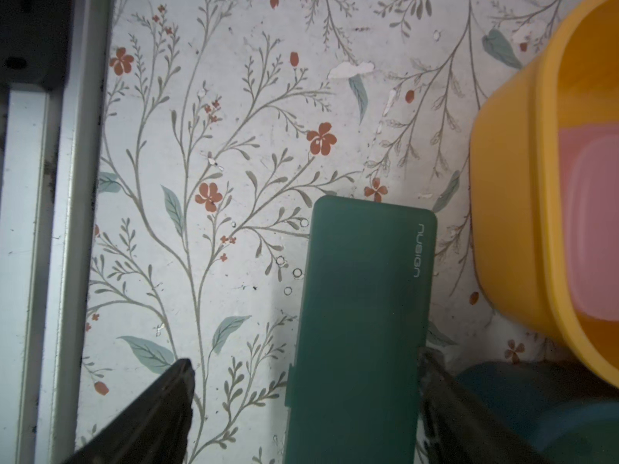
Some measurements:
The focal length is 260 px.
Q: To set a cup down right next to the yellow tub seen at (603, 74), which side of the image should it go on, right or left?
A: Right.
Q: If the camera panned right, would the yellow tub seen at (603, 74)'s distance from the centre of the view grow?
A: No.
